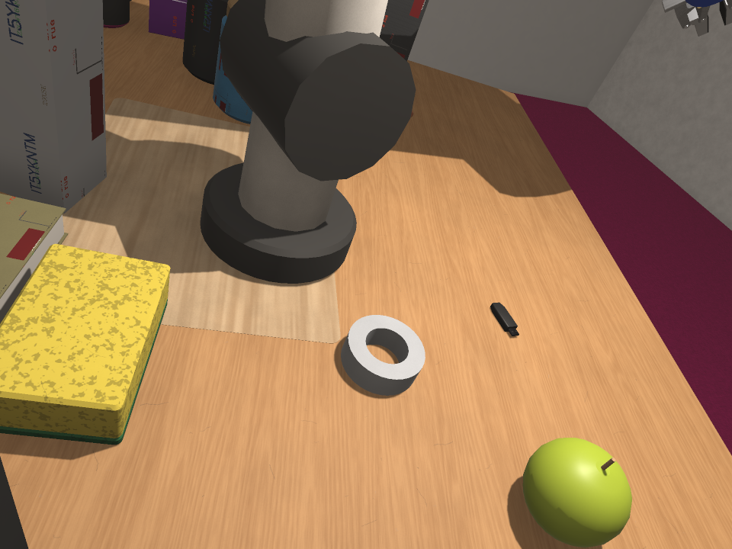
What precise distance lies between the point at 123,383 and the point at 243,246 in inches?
5.58

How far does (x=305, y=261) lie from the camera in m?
0.39

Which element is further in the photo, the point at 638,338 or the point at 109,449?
the point at 638,338

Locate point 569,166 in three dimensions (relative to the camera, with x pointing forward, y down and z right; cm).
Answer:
(318.4, -66.9, 126.5)

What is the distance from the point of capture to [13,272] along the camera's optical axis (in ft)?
1.00

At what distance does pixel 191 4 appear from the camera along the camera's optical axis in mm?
560

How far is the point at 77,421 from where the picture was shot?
25.7 cm

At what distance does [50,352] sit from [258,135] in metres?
0.19

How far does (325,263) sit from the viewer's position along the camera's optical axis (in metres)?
0.40

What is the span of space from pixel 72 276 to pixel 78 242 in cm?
8.1

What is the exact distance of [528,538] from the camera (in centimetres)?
30.9

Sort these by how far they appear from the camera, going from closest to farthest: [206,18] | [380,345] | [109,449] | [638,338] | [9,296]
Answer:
[109,449] < [9,296] < [380,345] < [638,338] < [206,18]

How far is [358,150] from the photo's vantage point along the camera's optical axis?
1.146ft

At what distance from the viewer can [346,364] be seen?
1.168 ft

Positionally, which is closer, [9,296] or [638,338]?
[9,296]

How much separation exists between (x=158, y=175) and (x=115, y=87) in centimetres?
16.0

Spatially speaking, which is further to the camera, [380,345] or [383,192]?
[383,192]

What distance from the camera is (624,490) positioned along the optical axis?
0.950ft

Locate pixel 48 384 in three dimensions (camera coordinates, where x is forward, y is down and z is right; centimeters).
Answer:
(25.0, 5.4, -15.4)

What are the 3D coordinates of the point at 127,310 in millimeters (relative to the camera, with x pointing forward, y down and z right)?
(295, 21, -137)

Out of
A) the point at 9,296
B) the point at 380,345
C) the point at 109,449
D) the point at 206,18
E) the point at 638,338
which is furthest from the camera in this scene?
the point at 206,18

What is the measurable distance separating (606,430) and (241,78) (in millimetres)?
370

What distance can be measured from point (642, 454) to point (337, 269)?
276 mm
